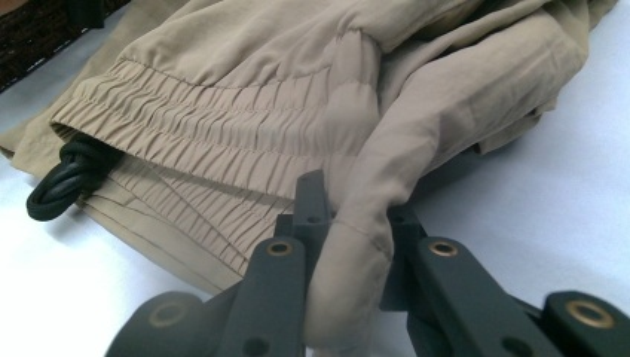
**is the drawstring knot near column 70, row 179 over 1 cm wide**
Yes.

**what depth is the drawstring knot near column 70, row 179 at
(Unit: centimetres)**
Roughly 17.6 cm from the viewpoint.

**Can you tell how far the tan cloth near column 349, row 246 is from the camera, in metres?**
0.070 m from the camera.

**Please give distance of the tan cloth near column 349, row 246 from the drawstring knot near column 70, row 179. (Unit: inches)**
About 7.0 in apart.

